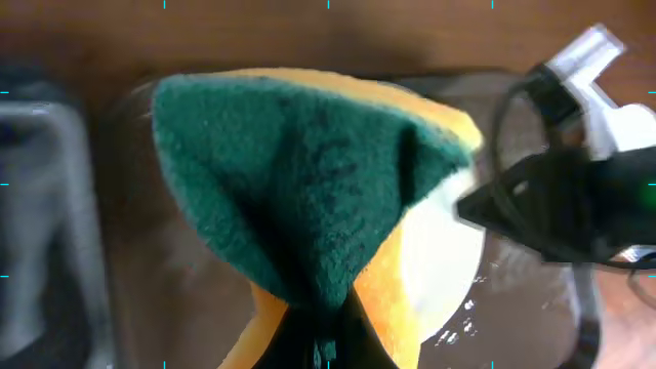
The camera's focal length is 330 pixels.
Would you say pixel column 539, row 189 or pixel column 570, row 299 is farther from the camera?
Pixel column 570, row 299.
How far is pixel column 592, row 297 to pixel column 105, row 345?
0.434 metres.
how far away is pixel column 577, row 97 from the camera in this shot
0.215 metres.
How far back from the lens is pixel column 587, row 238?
0.185 metres.
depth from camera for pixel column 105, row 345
0.171 metres.
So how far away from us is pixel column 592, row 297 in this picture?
0.347 metres.
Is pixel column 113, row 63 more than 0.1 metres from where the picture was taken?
Yes.
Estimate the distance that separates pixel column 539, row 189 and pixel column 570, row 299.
0.200 metres.
